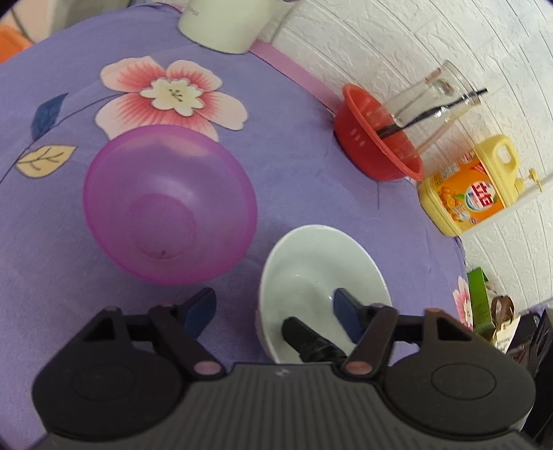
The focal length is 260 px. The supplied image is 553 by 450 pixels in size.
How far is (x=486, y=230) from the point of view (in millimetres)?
560

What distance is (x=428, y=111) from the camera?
0.29m

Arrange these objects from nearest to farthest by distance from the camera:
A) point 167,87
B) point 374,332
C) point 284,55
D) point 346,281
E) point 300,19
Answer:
point 374,332, point 346,281, point 167,87, point 300,19, point 284,55

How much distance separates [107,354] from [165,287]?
0.09 metres

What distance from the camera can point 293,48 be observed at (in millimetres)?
380

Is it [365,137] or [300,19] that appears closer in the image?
[365,137]

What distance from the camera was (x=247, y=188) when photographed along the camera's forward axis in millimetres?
156

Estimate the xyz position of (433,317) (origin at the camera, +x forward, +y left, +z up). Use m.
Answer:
(0.083, -0.057, -0.033)

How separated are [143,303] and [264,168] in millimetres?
160

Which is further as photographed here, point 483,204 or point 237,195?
point 483,204

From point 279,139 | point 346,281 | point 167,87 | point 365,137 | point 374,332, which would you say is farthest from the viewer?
point 365,137

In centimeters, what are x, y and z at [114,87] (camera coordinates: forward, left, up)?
(17.1, 15.7, 13.1)

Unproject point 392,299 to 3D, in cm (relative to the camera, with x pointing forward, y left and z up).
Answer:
(26.9, -12.3, -7.9)

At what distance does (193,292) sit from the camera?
15.1cm

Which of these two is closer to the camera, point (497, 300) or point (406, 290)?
point (406, 290)

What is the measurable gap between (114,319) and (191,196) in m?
0.11

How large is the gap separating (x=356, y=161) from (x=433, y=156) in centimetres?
25.7

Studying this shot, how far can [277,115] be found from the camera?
0.29m

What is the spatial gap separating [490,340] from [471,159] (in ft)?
1.92

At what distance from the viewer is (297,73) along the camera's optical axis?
0.39 metres

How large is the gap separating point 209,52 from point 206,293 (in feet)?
1.05

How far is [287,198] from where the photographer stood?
237mm

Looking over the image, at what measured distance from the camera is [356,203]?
30.5cm
